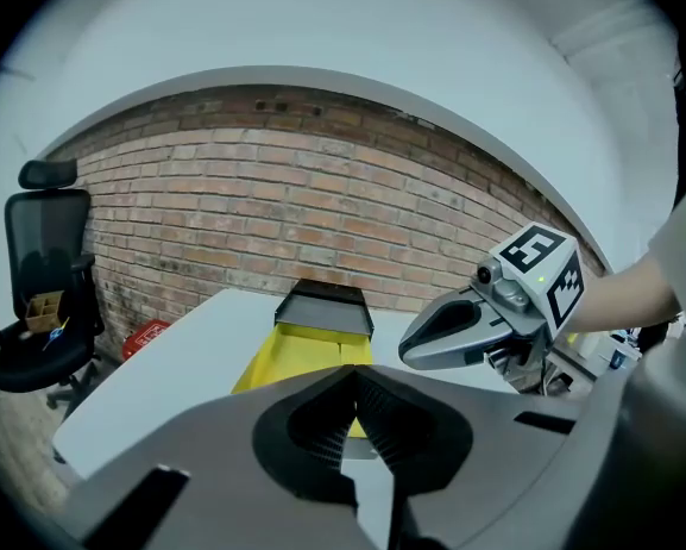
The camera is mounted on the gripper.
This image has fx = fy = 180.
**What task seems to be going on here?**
Handling an open box with two grippers

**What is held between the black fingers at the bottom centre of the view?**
Nothing visible

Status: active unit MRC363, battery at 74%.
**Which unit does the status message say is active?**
The active unit is MRC363.

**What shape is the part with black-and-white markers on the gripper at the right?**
Roughly a cube

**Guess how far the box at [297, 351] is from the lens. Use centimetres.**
34.2 centimeters

